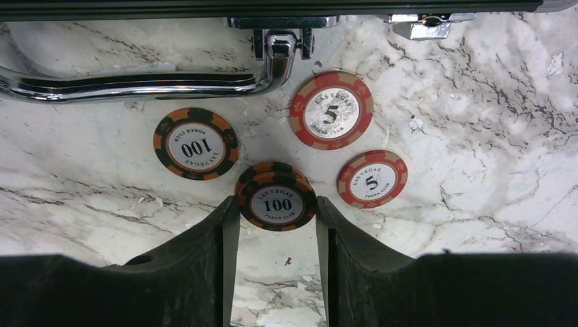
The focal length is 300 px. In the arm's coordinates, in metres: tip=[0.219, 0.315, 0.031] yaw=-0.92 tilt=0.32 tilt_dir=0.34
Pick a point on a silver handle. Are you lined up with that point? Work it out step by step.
Silver handle: at (175, 84)
Spot straight below the gripper: (280, 202)
Error right in the picture ≈ -0.040 m
Error up in the picture ≈ 0.060 m
Picture right, in the arm's axes = (cos(yaw), sin(yaw)) = (cos(-0.92), sin(-0.92)) = (0.606, -0.796)
Picture up, in the arm's axes = (-sin(yaw), cos(yaw)) = (0.796, 0.606)
Move = error right × picture right + error up × picture up = -0.040 × (0.606, -0.796) + 0.060 × (0.796, 0.606) = (0.024, 0.068) m
Goal = tip + move = (0.219, 0.315) + (0.024, 0.068) = (0.243, 0.383) m
Length of the move = √(0.024² + 0.068²) = 0.072 m
Lined up (within 0.02 m)? 0.072 ≥ 0.02, so no
